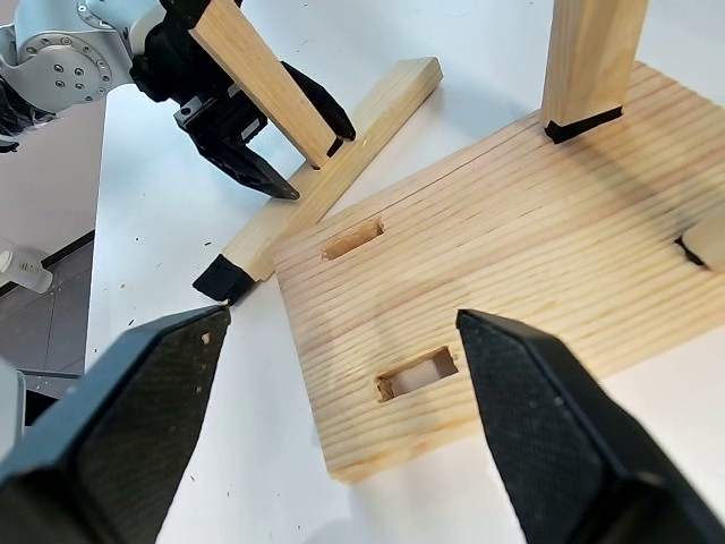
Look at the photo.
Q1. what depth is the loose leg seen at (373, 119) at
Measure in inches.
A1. 9.4 in.

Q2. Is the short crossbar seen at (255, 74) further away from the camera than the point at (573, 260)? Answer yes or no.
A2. Yes.

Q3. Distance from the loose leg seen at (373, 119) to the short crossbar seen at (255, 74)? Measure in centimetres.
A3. 8.2 cm.

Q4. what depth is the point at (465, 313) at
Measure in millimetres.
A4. 97 mm.

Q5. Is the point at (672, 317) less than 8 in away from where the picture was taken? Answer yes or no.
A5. Yes.

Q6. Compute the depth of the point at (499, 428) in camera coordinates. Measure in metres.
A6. 0.081 m.

